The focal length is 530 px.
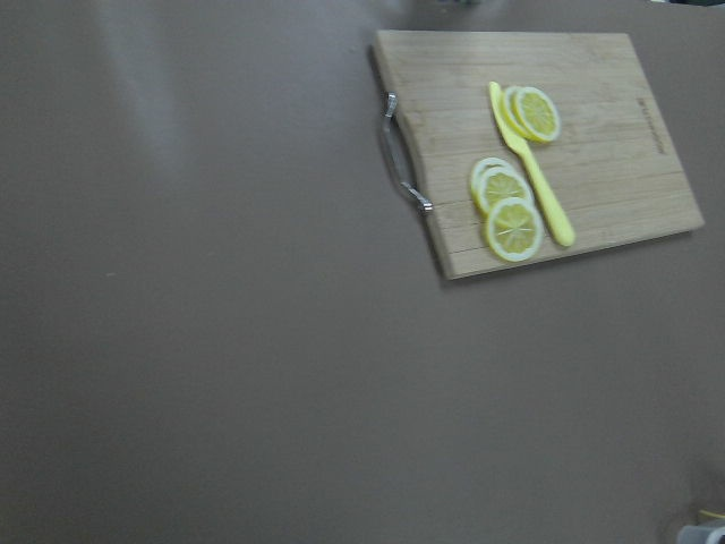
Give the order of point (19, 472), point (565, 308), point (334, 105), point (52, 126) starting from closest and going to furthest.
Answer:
point (19, 472)
point (52, 126)
point (334, 105)
point (565, 308)

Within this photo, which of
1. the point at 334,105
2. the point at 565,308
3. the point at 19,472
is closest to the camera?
the point at 19,472

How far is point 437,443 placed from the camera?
0.420 meters

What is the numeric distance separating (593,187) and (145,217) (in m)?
0.414

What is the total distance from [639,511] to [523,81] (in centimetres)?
42.0

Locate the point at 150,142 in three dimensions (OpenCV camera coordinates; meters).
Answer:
(-0.162, -0.101, 0.401)

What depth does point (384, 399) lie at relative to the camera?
41.4 cm

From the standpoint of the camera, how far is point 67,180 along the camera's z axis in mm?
374

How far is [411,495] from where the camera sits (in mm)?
402

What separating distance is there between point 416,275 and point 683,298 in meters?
0.309

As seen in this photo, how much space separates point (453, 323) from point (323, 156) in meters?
0.181

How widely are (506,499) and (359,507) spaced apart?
0.416ft

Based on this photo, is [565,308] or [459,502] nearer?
[459,502]

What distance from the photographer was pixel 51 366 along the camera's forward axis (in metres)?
0.342

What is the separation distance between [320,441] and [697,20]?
0.720m

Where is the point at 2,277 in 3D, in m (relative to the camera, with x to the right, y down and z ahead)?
(-0.237, 0.001, 0.345)

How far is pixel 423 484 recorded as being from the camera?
1.336ft

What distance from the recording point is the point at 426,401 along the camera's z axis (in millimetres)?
425

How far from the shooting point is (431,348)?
1.439ft

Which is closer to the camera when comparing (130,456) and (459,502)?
(130,456)

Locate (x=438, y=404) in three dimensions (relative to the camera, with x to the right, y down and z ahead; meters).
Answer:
(0.062, 0.105, 0.429)

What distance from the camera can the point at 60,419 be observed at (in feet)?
1.105
